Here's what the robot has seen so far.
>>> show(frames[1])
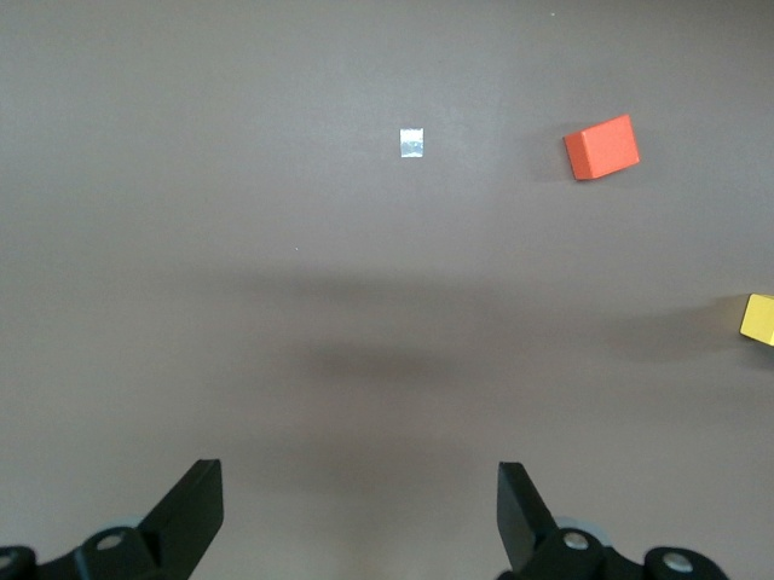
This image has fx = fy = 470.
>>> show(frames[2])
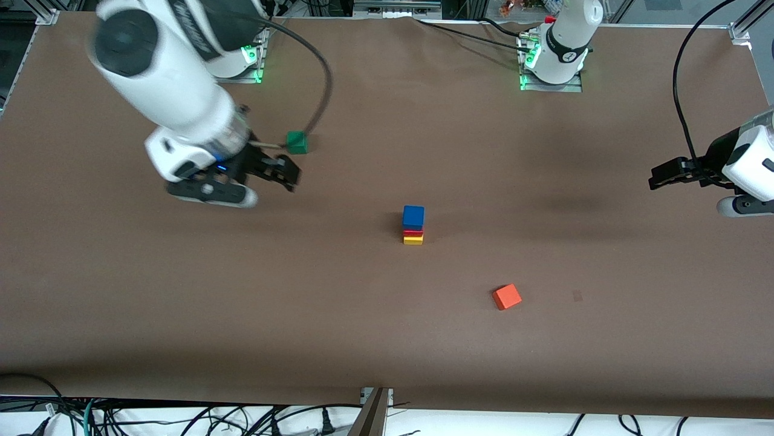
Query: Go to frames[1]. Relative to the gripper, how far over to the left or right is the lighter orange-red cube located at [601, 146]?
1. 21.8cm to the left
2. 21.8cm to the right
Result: 2.
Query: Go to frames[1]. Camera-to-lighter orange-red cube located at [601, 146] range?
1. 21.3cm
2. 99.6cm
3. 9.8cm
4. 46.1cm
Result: 4.
